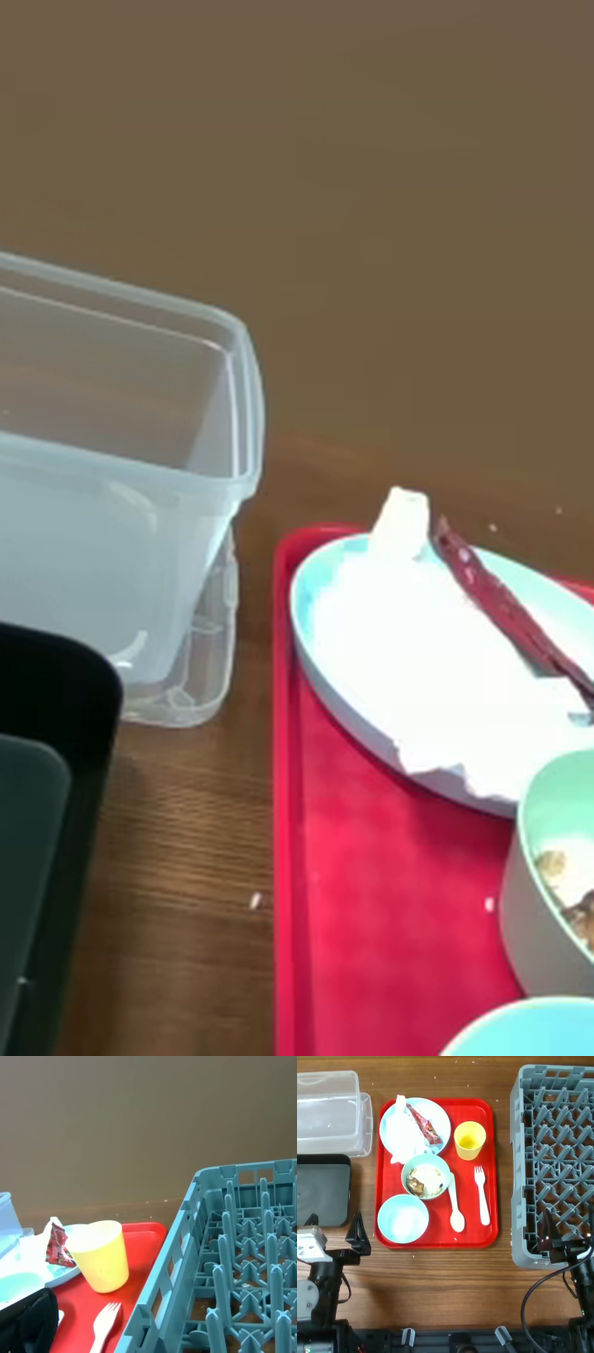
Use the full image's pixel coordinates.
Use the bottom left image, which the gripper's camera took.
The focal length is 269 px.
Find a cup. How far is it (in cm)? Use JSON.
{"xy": [102, 1254], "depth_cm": 34.3}
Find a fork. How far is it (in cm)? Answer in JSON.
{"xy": [103, 1322], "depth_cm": 32.1}
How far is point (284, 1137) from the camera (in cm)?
55.7
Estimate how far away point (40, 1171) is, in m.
0.68
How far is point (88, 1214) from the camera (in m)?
0.65
